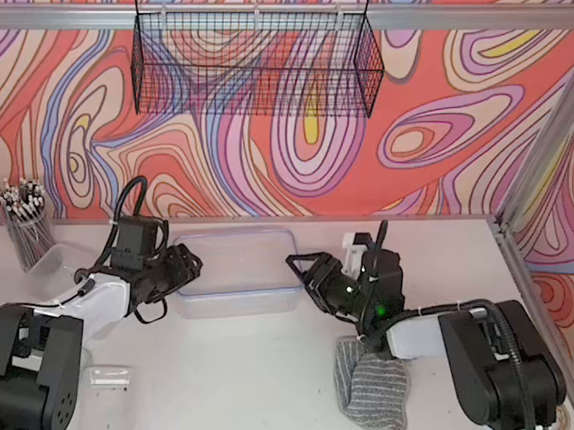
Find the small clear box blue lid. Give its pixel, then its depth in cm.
(105, 415), 94.9 cm
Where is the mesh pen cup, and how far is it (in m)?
(23, 201), 1.007 m
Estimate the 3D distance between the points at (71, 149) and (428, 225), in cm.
77.6
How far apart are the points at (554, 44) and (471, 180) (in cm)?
30.3
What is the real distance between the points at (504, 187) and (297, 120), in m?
0.49
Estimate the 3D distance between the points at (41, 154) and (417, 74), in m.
0.73
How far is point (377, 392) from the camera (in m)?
0.92
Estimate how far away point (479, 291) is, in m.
1.12
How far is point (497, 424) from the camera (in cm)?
59.4
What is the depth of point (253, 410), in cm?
94.1
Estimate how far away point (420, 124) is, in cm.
108.9
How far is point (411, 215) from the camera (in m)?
1.27
